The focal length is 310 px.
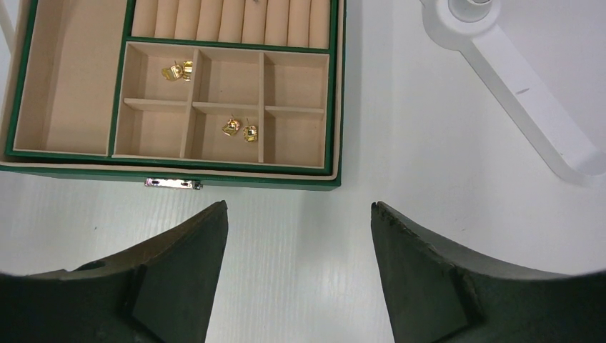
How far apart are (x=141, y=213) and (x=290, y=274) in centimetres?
13.5

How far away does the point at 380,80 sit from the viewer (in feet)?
0.917

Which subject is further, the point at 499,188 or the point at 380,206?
the point at 499,188

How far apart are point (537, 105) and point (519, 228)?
10.7 cm

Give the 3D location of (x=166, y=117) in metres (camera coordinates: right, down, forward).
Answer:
(-0.098, -0.040, 0.224)

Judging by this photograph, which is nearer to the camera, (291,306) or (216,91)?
(216,91)

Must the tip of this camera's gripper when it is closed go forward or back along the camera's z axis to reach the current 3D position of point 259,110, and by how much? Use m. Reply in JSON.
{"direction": "forward", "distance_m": 0.063}

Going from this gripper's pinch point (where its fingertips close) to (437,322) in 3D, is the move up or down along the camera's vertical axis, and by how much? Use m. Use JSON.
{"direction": "down", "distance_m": 0.021}

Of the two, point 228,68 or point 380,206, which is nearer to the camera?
point 380,206

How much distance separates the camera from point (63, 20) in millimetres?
228

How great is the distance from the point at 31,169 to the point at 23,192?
0.077 meters

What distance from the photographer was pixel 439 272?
7.5 centimetres

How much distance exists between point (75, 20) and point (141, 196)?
0.142 m

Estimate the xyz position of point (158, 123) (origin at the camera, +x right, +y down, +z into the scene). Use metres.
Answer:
(-0.104, -0.035, 0.223)

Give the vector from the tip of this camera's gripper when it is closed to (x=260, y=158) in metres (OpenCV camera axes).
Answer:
(-0.026, -0.026, 0.058)

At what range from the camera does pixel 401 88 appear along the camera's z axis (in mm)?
279

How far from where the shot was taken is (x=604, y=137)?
0.923ft

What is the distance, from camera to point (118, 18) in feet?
0.754

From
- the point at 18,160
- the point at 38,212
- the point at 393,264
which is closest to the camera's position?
the point at 393,264

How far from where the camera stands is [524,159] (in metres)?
0.275

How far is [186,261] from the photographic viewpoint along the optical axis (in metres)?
0.095

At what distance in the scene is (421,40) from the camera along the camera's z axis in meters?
0.286

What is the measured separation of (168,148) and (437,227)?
226 mm

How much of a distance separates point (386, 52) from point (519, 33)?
0.432 feet

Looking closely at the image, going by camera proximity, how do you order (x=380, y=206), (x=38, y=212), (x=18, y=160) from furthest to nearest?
(x=38, y=212), (x=18, y=160), (x=380, y=206)

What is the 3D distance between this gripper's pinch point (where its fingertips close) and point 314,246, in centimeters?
12.0

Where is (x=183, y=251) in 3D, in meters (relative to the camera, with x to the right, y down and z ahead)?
(-0.036, 0.024, 0.093)
